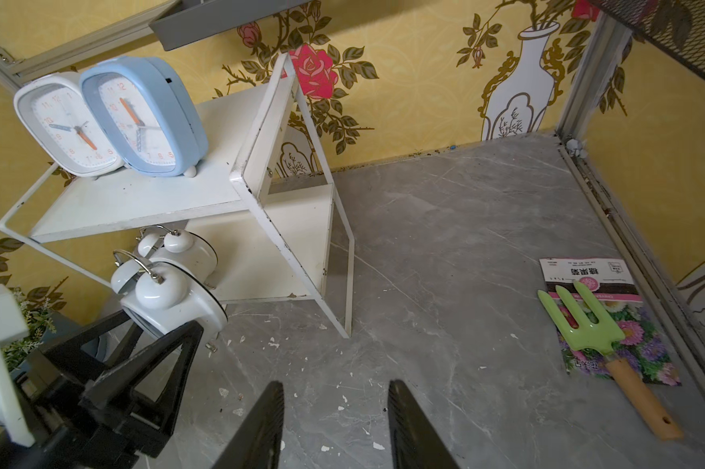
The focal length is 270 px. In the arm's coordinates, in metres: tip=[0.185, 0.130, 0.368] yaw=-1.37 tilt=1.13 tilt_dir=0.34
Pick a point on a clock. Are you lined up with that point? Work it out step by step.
Clock: pixel (133, 90)
Spot straight below the gripper: (405, 443)
Gap right in the image ≈ -0.159 m
Gap up in the image ≈ 0.211 m
Image right, in the arm's axes = (cos(yaw), sin(yaw)) = (cos(-1.37), sin(-1.37)) = (0.199, -0.980)
Image up, in the arm's axes = (-sin(yaw), cos(yaw)) = (0.980, 0.199)
Move = gap right * image right + gap up * image up = -0.159 * (0.199, -0.980) + 0.211 * (0.980, 0.199) = (0.175, 0.198) m
Goal = tip + move = (0.185, 0.130) + (0.175, 0.198) = (0.360, 0.328) m
Length of the move = sqrt(0.175^2 + 0.198^2) = 0.264 m
Lined up (within 0.02 m)? 0.264 >= 0.02, so no
